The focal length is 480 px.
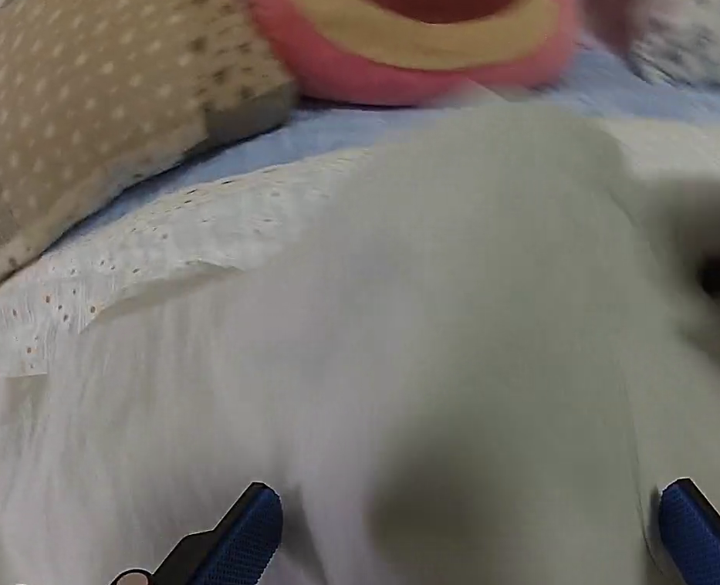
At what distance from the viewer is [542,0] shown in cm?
38.7

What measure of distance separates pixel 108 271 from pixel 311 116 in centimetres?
24.1

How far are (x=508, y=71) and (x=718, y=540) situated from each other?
1.481 feet

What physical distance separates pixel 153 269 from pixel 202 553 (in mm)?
285

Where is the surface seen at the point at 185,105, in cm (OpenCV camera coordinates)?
(-15.9, -16.5, 37.9)

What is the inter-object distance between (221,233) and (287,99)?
16.2cm

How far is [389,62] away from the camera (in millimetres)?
428

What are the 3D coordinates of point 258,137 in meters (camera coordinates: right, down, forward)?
(-0.104, -0.151, 0.445)

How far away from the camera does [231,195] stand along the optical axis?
14.63 inches

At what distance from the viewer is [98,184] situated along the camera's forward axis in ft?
1.264

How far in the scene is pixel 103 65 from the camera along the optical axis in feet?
1.123

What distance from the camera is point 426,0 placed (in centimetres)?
38.7

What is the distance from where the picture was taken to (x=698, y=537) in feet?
0.233

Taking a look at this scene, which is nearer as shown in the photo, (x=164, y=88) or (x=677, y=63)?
(x=164, y=88)

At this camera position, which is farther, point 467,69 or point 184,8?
point 467,69

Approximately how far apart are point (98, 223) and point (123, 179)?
0.152 ft

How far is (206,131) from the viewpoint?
40.5cm

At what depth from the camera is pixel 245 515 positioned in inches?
3.75

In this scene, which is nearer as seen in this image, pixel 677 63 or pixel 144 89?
pixel 144 89

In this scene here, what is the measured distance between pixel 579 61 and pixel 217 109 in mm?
425

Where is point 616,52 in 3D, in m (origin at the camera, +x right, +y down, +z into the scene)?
(0.328, -0.349, 0.532)
